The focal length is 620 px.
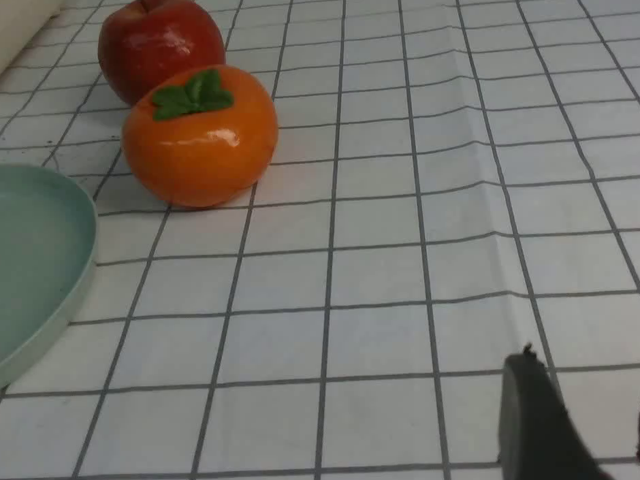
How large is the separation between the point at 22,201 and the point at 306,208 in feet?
0.561

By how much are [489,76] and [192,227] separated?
0.750 feet

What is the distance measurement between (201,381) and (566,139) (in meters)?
0.248

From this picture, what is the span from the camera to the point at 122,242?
347 millimetres

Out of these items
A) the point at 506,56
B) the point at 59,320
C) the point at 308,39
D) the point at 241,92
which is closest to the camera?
the point at 59,320

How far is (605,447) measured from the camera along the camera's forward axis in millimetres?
221

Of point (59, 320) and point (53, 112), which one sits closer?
point (59, 320)

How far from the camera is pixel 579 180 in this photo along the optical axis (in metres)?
0.331

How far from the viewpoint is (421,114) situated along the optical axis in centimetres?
40.2

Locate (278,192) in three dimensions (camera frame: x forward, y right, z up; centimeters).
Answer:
(36.1, -2.4, 2.8)

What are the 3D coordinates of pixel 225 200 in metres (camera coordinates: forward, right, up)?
(0.350, -0.053, 0.022)

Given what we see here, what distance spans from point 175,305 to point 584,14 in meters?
0.382

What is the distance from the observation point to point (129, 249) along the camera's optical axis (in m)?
0.341

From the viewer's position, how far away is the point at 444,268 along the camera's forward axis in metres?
0.298

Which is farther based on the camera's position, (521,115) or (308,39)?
(308,39)

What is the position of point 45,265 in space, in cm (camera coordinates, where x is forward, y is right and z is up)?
(33.4, -14.4, -1.3)

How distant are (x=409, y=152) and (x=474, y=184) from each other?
5.0cm

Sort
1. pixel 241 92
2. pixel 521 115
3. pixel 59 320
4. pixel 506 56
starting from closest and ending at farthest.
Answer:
pixel 59 320 → pixel 241 92 → pixel 521 115 → pixel 506 56

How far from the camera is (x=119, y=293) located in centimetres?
31.7

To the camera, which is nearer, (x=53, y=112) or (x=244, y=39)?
(x=53, y=112)

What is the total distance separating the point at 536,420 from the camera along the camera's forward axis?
8.7 cm

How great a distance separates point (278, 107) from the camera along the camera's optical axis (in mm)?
435

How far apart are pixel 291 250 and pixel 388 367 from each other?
0.091 metres
